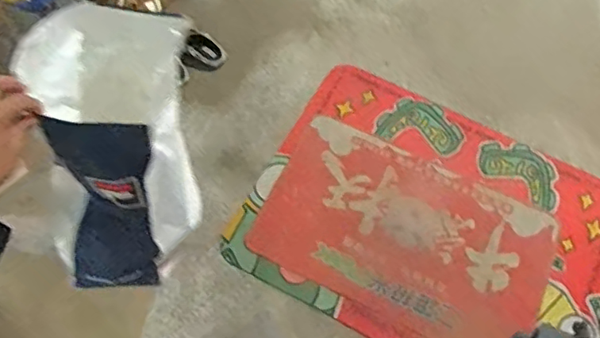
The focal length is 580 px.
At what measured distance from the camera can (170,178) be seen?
2.572 ft

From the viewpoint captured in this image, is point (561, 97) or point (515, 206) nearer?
point (515, 206)

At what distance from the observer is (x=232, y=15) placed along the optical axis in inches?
79.75

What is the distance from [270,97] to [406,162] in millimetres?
479

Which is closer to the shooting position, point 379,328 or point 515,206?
point 379,328

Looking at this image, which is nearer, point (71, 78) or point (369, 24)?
point (71, 78)

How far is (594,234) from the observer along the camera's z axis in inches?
67.73

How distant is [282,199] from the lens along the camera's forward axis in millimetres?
1666

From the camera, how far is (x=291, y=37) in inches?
77.61

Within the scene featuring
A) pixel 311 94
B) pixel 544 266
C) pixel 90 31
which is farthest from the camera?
pixel 311 94

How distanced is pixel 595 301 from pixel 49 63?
1.511m

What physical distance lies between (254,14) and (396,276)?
1038mm

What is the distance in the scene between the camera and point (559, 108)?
1.912 meters

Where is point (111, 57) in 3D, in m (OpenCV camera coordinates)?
(-0.271, -0.160, 0.829)

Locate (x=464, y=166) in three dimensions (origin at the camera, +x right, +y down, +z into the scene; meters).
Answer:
(0.502, -0.008, 1.775)

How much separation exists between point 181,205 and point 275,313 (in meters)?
0.756

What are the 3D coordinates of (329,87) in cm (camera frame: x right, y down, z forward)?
(9.5, -25.9, 185.1)

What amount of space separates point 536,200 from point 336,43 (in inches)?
32.39

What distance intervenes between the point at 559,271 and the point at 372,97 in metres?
0.754

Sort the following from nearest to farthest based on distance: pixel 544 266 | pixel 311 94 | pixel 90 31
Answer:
pixel 90 31 < pixel 544 266 < pixel 311 94

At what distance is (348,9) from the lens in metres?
2.060

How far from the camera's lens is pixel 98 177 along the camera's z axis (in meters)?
0.696

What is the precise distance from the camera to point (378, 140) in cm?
179.4
